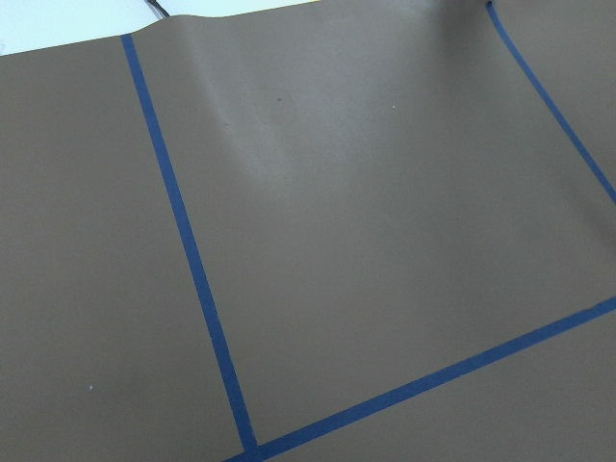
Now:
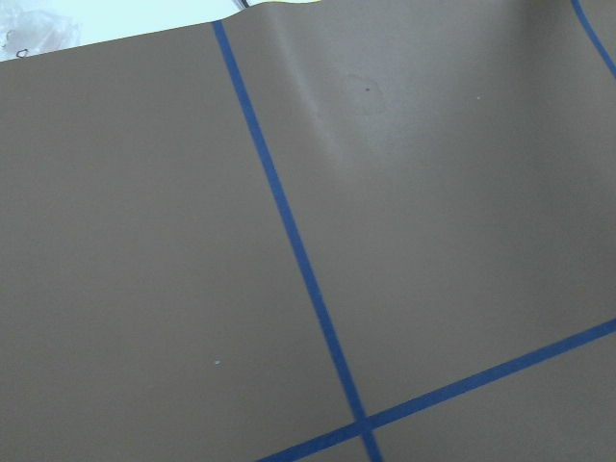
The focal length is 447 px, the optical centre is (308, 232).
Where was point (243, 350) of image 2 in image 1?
[122, 372]
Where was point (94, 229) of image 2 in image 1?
out of view
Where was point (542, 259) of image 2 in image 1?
[459, 269]
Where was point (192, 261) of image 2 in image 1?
[74, 275]
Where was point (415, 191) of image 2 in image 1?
[325, 200]
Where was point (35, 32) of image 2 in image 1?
out of view
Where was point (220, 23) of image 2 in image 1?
[130, 36]
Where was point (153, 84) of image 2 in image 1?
[52, 94]
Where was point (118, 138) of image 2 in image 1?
[8, 148]
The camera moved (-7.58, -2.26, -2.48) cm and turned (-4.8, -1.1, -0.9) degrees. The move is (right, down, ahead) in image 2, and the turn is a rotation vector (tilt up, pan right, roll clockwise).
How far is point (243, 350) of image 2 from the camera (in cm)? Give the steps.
In image 1: (122, 372)
Lens distortion: small
With the camera's turn undone = (122, 372) rotated by (4.8, 1.1, 0.9) degrees = (134, 328)
Shift in x = 134 - 243 = -109 px
Pixels from centre = 134 - 308 = -174 px
Depth = (focal length × move right - pixels from centre × move ahead) / shift = (447 × (-7.58) - (-174) × (-2.48)) / (-109) = (-3388.26 - 431.52) / (-109) = -3819.78 / (-109) = 35.0 cm
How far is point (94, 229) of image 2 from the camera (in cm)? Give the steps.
In image 1: out of view, so can't triangulate
Depth ≈ 37.0 cm
